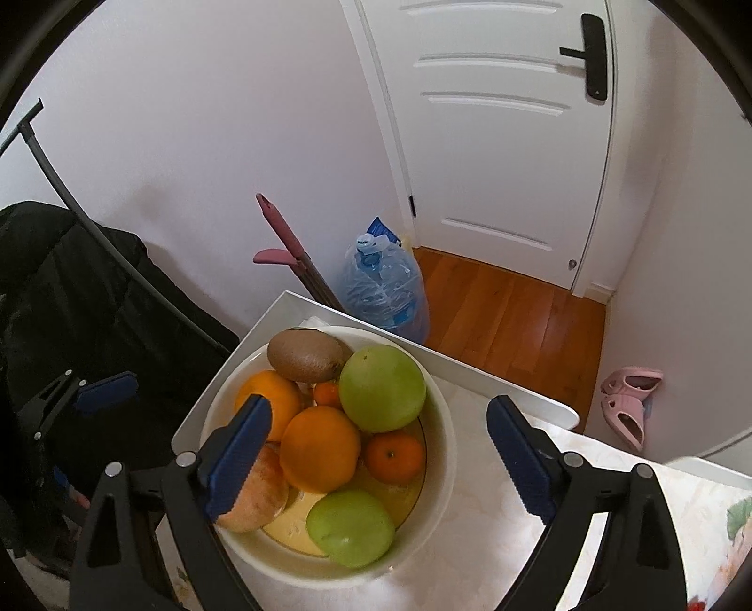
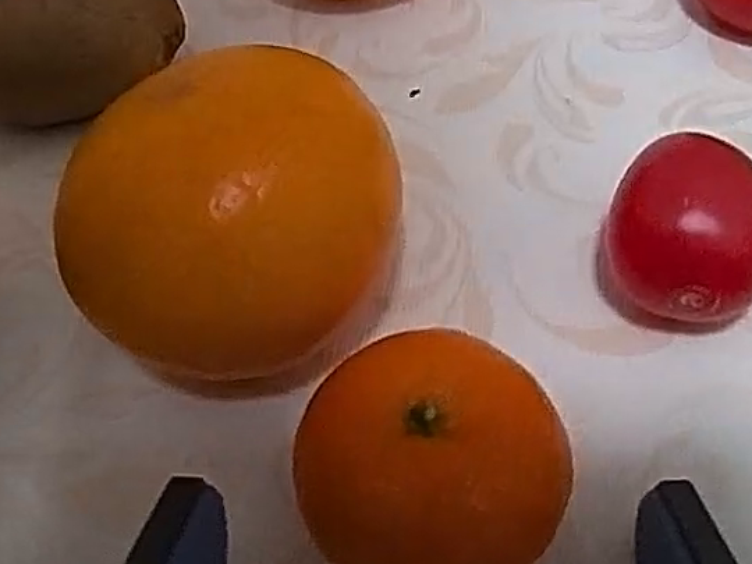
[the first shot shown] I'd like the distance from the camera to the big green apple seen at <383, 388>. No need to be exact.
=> Close to 16 cm.
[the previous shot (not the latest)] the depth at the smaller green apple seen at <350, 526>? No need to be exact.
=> Its depth is about 13 cm.
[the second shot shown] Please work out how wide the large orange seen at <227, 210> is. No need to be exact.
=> Approximately 5 cm.
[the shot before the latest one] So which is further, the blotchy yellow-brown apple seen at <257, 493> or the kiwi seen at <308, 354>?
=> The kiwi is further.
